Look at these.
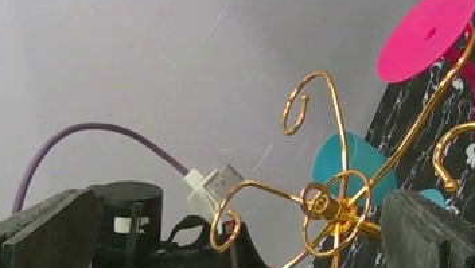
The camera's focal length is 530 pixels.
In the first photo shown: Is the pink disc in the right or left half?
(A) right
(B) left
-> (A) right
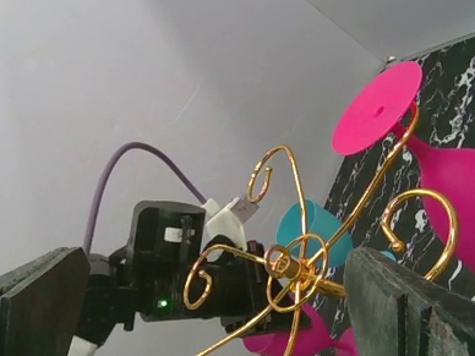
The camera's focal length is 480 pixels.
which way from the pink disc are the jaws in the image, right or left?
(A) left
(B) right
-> (A) left
